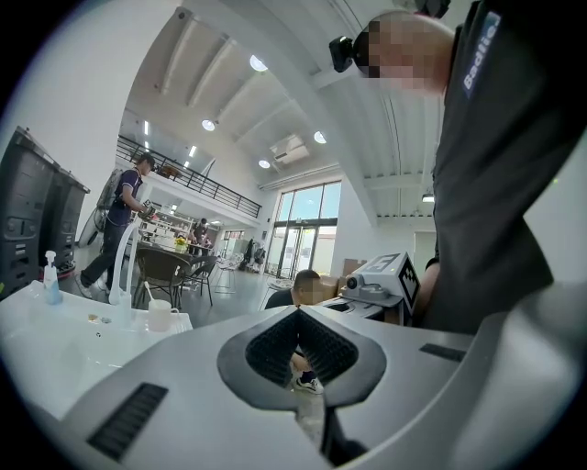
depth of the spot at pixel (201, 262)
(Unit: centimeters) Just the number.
178.4

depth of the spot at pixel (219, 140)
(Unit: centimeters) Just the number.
526.5

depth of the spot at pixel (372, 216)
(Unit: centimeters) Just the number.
329.4

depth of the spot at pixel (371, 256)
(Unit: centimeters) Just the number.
368.1

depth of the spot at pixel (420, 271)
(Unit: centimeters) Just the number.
274.4

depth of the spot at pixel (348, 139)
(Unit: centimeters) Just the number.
159.9

